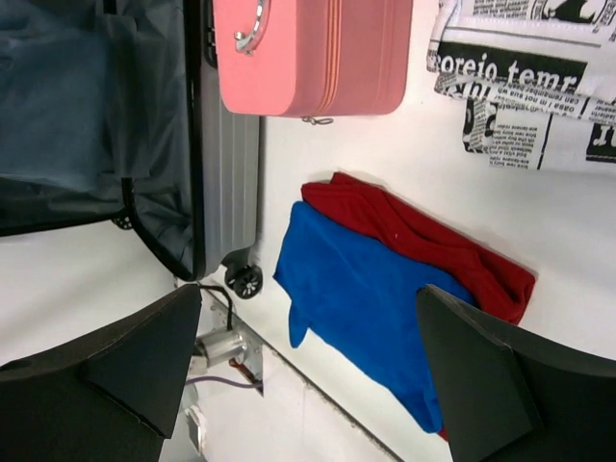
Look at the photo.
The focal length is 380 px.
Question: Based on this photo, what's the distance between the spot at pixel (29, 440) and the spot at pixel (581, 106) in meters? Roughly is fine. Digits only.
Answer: 0.31

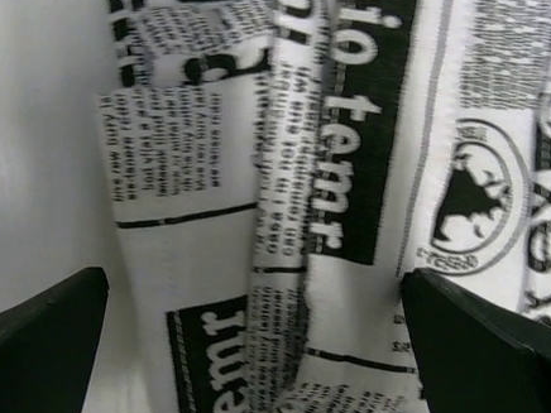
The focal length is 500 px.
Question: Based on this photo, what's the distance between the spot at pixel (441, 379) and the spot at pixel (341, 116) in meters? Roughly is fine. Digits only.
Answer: 0.07

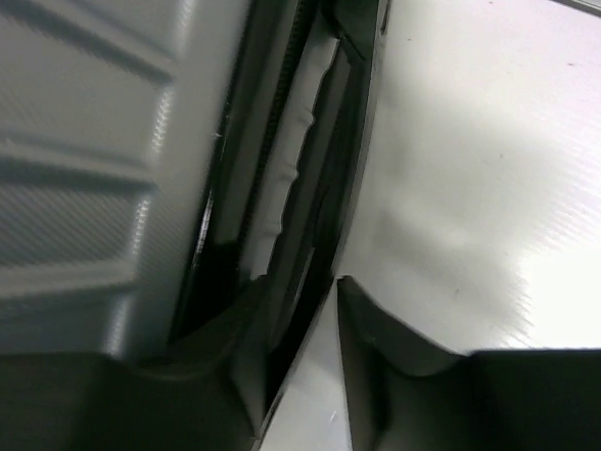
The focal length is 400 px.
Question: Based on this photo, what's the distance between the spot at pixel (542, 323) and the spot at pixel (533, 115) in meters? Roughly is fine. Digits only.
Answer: 0.10

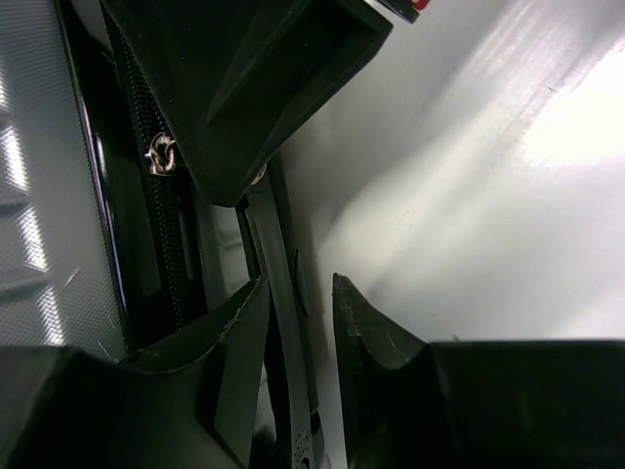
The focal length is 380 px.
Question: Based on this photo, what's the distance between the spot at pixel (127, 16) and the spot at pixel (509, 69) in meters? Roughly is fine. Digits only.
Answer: 0.14

